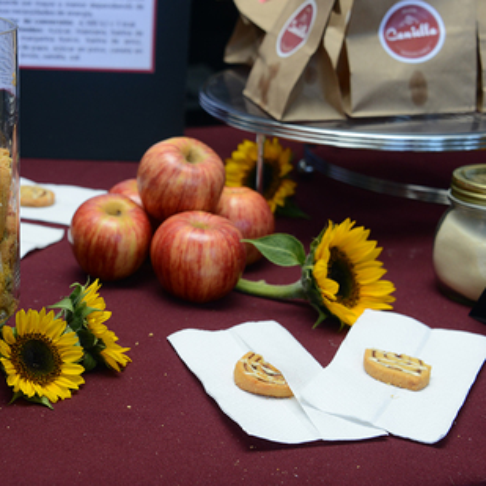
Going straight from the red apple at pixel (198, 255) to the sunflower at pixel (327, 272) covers 11 centimetres.
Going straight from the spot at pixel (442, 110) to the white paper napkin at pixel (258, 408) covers 47 centimetres.
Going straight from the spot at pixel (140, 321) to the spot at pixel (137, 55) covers 52 centimetres.
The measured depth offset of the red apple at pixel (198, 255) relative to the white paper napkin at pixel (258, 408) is 15 centimetres.
